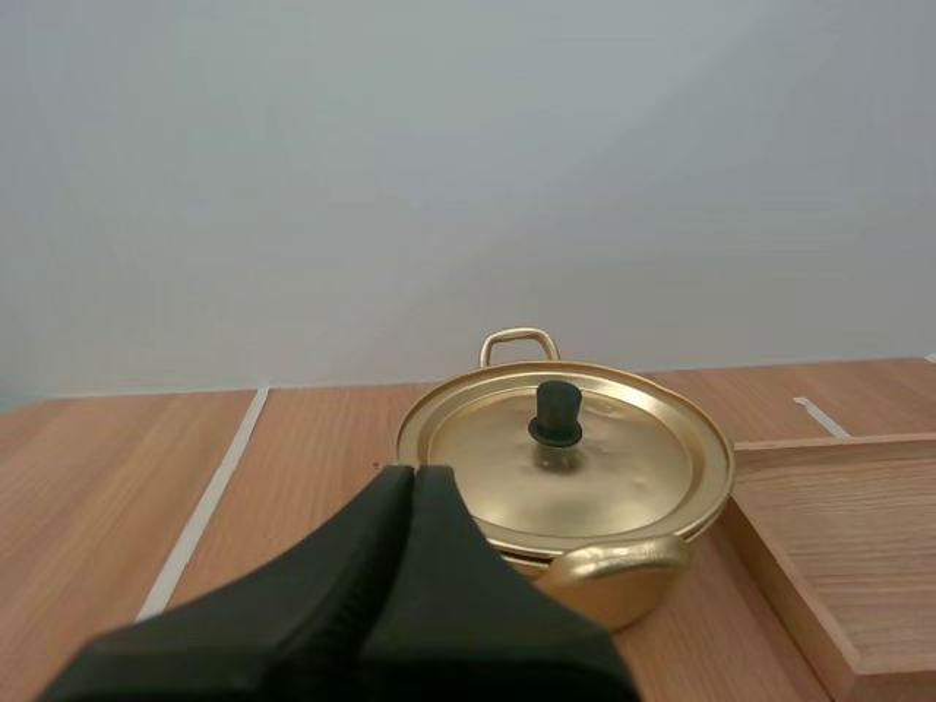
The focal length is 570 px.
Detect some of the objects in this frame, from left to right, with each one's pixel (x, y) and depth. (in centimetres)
- gold pot with lid: [597, 483]; 25.8 cm
- wooden tray: [838, 536]; 31.3 cm

